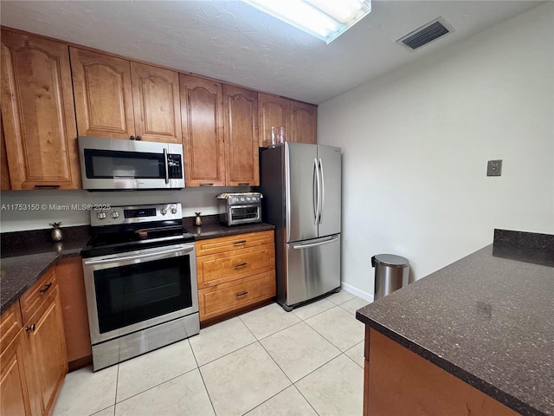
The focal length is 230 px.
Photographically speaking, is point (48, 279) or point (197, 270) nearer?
point (48, 279)

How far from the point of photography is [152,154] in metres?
1.97

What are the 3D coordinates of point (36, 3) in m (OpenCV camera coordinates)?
(-1.39, -1.18, 1.31)

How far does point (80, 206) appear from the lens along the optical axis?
2014 millimetres

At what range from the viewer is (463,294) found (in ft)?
2.95

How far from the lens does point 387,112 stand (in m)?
2.27

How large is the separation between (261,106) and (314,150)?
81cm

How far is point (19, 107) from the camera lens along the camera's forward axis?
1.58 meters

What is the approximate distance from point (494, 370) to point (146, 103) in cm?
255

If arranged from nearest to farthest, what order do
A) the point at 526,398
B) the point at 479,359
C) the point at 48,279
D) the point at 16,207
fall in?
the point at 526,398
the point at 479,359
the point at 48,279
the point at 16,207

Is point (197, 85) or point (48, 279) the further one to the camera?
point (197, 85)

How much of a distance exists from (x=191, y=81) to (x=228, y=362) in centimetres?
246

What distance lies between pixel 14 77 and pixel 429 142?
124 inches

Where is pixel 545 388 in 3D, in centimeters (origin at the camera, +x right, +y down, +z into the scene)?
(55, 37, 47)

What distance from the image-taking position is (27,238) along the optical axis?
182 cm

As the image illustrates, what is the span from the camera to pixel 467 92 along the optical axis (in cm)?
173

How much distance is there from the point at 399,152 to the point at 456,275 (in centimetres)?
145

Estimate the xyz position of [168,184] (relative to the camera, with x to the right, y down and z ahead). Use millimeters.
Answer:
(-980, -215, 2051)

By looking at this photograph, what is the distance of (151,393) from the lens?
4.85 feet

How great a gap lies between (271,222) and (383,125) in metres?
1.53

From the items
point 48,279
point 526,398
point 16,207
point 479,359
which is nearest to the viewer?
point 526,398

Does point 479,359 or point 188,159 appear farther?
point 188,159

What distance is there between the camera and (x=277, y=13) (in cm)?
141
